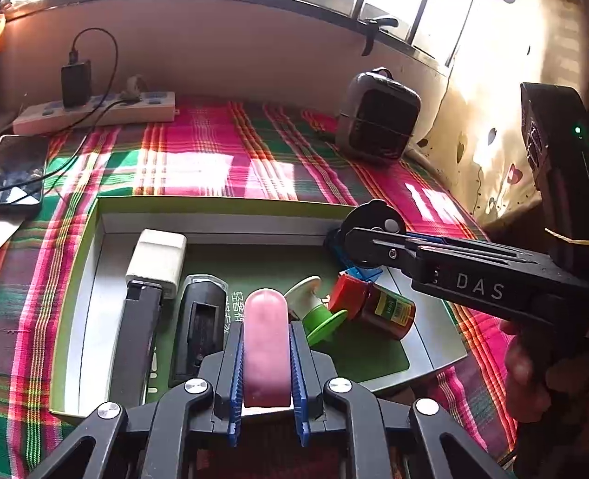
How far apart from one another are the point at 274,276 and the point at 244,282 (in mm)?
24

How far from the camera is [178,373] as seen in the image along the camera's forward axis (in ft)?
0.383

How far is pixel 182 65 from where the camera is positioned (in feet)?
1.331

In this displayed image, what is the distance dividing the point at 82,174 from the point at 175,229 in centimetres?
14.4

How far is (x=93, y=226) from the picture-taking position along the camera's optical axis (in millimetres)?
157

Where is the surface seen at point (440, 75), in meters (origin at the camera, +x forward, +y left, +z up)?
(0.534, -0.355, 0.389)

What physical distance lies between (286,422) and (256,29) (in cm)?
54.3

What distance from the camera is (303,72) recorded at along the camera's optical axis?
1.576 feet

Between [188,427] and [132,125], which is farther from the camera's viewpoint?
[132,125]

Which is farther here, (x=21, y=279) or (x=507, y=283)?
(x=21, y=279)

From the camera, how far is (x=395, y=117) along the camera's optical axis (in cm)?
37.7

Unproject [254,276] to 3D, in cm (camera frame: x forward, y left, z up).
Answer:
(20.0, 2.8, -2.6)

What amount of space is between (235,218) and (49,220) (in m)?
0.165

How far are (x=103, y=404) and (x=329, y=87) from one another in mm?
589

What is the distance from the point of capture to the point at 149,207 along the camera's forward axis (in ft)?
0.595

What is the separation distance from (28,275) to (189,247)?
129 mm

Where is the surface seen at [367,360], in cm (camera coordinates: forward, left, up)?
(17.7, -5.1, -8.0)

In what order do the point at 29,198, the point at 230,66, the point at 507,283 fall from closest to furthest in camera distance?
the point at 507,283 → the point at 29,198 → the point at 230,66

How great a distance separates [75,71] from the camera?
25.5cm

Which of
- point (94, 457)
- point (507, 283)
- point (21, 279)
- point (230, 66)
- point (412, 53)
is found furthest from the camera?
point (412, 53)

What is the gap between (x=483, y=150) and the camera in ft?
1.683

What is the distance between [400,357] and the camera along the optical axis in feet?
0.608

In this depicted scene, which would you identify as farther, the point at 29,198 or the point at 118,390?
the point at 29,198
